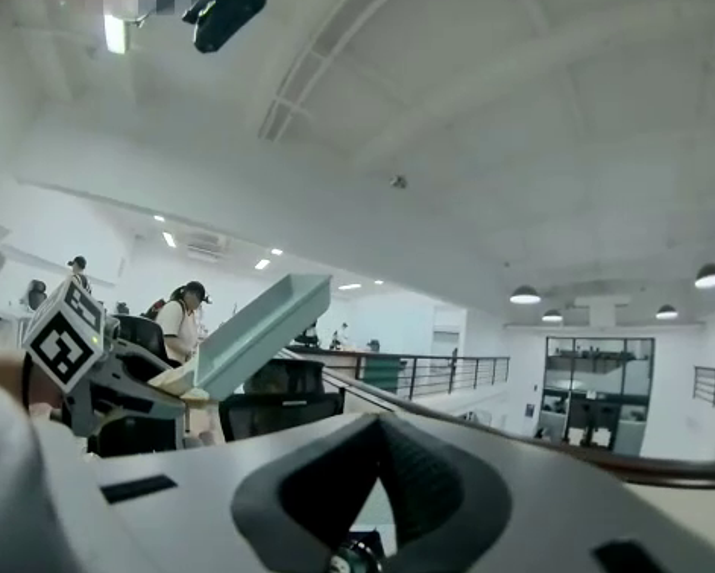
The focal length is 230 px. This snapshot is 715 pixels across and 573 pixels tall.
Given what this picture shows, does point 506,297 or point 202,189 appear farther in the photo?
point 506,297

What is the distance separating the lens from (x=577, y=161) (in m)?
1.866

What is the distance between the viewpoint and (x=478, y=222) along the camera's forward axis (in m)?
3.685

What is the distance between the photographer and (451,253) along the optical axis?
4.152m

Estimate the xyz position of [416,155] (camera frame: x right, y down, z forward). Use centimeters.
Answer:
(73.8, -170.8, 270.1)

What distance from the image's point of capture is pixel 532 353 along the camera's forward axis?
520.5 centimetres

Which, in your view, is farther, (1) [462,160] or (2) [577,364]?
(2) [577,364]

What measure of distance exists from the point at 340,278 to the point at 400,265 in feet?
10.013

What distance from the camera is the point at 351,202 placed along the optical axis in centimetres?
306.4

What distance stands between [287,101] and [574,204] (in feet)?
12.761

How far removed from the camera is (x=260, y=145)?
2.440 m

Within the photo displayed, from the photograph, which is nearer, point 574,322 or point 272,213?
point 272,213

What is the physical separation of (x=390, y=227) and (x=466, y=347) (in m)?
3.529

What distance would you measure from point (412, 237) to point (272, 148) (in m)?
2.400

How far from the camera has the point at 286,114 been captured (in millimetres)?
2124

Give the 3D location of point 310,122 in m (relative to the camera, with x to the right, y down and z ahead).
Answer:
(-0.594, -1.954, 2.425)

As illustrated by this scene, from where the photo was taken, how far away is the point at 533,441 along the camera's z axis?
47.5 centimetres
